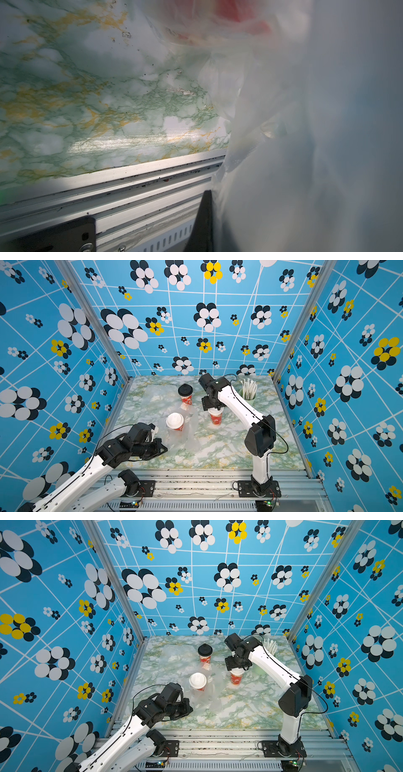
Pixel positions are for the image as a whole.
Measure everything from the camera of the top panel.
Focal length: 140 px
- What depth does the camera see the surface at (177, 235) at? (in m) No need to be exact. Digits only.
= 0.28
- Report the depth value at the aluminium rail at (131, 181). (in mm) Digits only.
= 208
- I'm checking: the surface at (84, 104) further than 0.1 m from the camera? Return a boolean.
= true
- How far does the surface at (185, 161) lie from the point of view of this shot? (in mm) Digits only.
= 257
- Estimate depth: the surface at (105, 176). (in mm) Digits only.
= 186
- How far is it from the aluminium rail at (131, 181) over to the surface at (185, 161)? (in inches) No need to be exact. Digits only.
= 4
